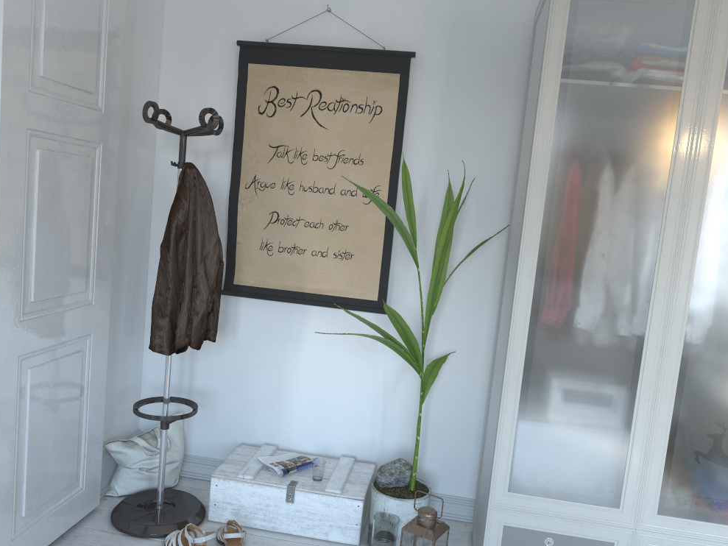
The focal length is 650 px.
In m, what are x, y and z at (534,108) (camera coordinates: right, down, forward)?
(0.58, -0.56, 2.23)

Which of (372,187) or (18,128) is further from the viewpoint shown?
(372,187)

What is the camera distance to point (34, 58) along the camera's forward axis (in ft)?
6.65

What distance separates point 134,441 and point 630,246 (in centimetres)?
319

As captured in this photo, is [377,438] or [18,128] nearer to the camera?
[18,128]

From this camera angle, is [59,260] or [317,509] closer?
[59,260]

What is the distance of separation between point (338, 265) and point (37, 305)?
124cm

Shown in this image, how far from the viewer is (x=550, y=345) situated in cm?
454

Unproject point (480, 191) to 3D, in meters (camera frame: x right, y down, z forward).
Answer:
(0.50, -0.35, 2.83)

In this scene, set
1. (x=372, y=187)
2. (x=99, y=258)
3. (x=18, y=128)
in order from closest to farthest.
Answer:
(x=18, y=128) < (x=99, y=258) < (x=372, y=187)

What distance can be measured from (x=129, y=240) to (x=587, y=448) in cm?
291

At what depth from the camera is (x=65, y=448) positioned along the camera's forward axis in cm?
241

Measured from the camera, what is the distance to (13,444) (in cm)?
211

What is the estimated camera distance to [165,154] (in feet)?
9.91

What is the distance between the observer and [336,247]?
291 centimetres

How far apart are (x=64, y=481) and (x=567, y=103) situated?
164 inches

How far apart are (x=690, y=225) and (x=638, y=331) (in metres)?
2.39

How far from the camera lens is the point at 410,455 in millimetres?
2973

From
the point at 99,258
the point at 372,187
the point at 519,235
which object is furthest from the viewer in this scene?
the point at 372,187

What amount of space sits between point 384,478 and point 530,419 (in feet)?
6.50

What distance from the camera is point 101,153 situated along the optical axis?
2.44 m

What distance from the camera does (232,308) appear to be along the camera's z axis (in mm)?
3039

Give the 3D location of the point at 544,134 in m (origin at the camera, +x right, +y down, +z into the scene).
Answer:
(0.57, -0.44, 2.05)
